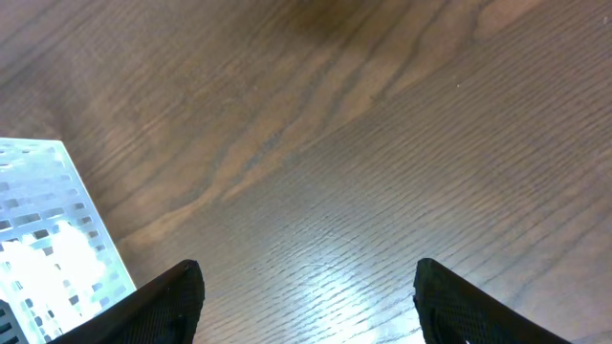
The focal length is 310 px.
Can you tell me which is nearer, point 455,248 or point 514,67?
point 514,67

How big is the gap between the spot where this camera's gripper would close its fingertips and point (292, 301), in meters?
0.177

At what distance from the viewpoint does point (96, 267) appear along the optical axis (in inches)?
10.33

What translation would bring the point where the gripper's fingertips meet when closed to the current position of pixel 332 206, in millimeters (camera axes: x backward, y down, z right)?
(-145, -7, 23)

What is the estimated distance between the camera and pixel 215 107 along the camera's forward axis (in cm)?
24.7

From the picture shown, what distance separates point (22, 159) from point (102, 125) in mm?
62

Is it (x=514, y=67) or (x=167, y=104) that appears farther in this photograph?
(x=167, y=104)

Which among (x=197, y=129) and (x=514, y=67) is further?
(x=197, y=129)

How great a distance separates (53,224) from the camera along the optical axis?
0.794 feet

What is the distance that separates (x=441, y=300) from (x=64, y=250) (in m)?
0.281

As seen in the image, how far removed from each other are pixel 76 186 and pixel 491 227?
340mm

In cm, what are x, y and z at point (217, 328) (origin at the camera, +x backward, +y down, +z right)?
(-27.2, 13.9, -7.5)

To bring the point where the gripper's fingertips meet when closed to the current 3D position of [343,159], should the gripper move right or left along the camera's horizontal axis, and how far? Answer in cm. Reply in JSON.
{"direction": "right", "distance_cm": 3.1}

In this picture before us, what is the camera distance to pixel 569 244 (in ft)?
0.695

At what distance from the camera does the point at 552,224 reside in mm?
212

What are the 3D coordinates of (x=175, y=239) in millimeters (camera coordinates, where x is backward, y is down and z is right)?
(-269, 60, -111)

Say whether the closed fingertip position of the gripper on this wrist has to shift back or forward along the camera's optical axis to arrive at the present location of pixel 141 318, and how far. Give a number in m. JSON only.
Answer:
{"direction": "back", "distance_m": 0.032}

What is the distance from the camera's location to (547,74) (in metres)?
0.202

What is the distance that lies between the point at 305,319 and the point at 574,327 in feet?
0.636

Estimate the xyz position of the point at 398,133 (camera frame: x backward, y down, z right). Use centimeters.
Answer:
(-22.4, -2.7, 6.9)

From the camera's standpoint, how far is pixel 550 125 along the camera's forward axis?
0.674 feet

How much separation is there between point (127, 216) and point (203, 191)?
7.9cm

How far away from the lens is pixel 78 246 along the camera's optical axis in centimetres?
25.4

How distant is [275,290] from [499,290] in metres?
0.170

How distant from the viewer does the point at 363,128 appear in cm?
22.8
